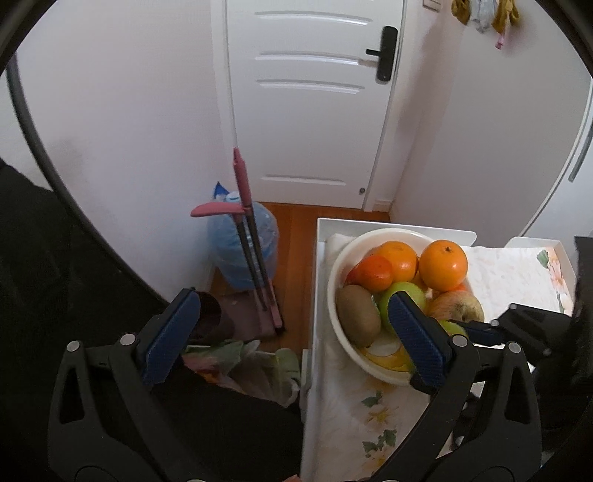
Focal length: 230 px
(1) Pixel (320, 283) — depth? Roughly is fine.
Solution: approximately 23cm
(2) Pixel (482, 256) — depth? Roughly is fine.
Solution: approximately 29cm
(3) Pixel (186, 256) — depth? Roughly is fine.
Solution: approximately 81cm
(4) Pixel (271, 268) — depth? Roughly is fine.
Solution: approximately 93cm
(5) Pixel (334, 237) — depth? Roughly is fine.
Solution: approximately 30cm
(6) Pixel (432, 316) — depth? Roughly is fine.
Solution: approximately 18cm
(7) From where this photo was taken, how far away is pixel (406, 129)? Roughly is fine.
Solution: approximately 97cm
